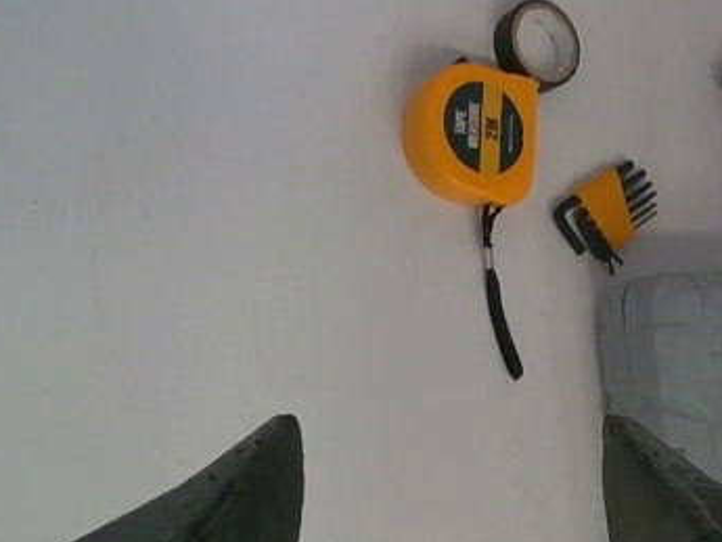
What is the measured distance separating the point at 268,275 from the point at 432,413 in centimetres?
9.0

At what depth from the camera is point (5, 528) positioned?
0.908ft

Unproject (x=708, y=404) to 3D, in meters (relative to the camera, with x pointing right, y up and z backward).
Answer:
(0.155, -0.060, -0.345)

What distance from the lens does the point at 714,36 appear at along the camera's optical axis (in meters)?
0.448

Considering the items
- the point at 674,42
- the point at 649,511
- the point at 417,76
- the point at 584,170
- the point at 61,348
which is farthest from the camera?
the point at 674,42

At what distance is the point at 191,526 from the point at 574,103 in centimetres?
34.7

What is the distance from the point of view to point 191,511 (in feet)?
0.330

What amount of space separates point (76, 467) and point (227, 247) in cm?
9.5

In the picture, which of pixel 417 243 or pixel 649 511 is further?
pixel 417 243

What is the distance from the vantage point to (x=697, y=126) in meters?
0.433

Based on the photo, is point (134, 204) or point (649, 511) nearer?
point (649, 511)

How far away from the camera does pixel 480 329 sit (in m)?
0.360

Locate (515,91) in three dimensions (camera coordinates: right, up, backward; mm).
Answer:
(69, 79, -361)

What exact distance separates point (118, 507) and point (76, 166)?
0.396 ft

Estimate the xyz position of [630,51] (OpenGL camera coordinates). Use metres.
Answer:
(0.141, 0.115, -0.420)

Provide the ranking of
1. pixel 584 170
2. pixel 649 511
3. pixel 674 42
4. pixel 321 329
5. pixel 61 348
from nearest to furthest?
pixel 649 511, pixel 61 348, pixel 321 329, pixel 584 170, pixel 674 42

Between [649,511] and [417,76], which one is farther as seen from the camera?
[417,76]

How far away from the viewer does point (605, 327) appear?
1.235 feet

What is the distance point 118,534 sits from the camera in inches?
3.70

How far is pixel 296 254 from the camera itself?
0.331m

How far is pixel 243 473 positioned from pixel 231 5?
0.257 meters

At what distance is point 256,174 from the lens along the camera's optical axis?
0.329 metres

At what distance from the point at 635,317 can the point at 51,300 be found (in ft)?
0.780
